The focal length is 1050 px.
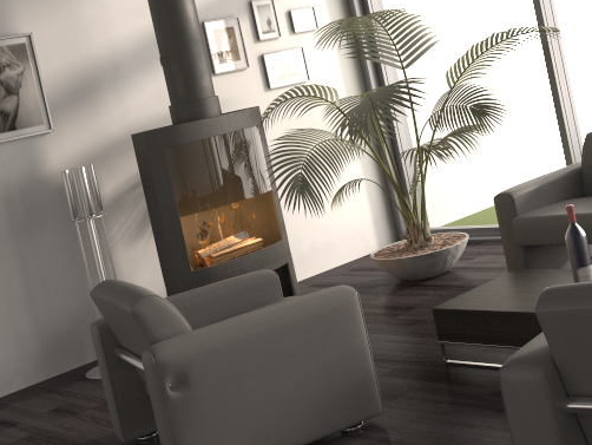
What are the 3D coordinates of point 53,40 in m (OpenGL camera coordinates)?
(-1.41, 1.06, -6.13)

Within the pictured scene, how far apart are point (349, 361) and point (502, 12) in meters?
5.40

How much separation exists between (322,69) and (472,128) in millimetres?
1591

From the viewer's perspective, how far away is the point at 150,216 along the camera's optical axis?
596 centimetres

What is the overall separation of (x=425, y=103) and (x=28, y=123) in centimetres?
323

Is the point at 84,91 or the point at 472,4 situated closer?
the point at 84,91

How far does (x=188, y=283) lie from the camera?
5.93m

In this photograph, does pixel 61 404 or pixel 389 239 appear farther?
pixel 389 239

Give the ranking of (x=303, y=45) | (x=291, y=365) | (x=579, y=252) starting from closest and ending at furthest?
(x=291, y=365)
(x=579, y=252)
(x=303, y=45)

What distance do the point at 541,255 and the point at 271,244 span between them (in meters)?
1.60

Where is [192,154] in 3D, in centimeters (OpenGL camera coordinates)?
(-57, 38, -587)

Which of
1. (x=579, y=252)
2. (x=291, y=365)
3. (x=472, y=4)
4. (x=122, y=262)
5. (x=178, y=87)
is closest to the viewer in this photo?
(x=291, y=365)

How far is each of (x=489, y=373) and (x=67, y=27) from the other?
333 cm

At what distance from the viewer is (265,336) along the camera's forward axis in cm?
386

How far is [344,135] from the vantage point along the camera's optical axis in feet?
24.6

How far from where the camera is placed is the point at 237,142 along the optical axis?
6028 mm

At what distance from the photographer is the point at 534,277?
4708 millimetres

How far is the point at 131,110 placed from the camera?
21.1ft

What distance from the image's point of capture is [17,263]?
19.6 feet

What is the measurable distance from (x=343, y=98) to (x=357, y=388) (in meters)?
3.28

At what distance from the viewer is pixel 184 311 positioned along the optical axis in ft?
15.0

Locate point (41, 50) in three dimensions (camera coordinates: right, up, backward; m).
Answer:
(-1.47, 1.00, -6.08)

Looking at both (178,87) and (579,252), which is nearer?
(579,252)
